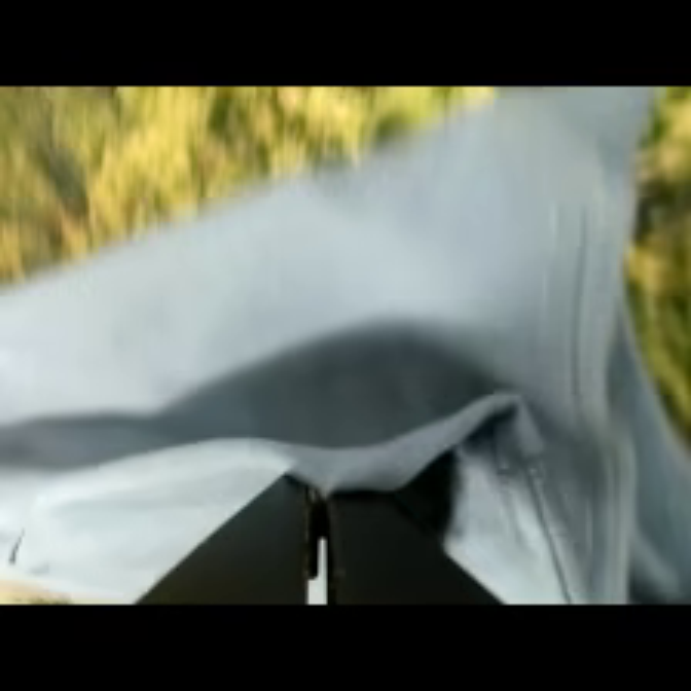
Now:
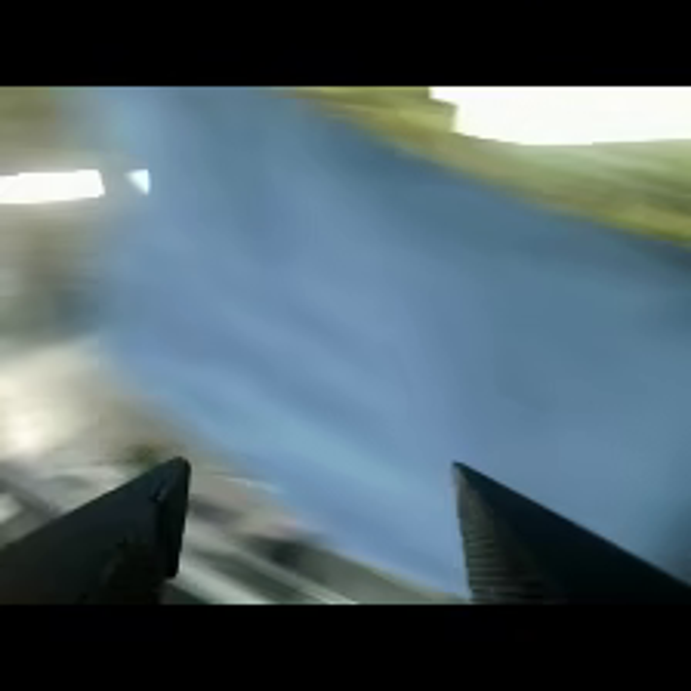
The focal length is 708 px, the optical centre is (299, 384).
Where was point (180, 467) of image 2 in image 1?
on the gripper
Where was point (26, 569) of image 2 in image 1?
on the gripper
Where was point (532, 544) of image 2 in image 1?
on the gripper
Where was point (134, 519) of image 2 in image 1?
on the gripper
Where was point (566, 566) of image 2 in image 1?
on the gripper
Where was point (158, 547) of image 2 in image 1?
on the gripper
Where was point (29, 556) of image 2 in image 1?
on the gripper
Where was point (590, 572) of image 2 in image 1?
on the gripper
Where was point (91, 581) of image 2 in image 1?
on the gripper
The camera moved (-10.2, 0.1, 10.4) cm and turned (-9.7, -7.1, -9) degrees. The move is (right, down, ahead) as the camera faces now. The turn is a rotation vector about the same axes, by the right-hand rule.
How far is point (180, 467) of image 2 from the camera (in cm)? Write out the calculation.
Match in image 1: it moves with the camera, so can't triangulate
Estimated depth ≈ 15.8 cm
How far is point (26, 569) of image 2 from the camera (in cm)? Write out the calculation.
Match in image 1: it moves with the camera, so can't triangulate
Estimated depth ≈ 10.4 cm
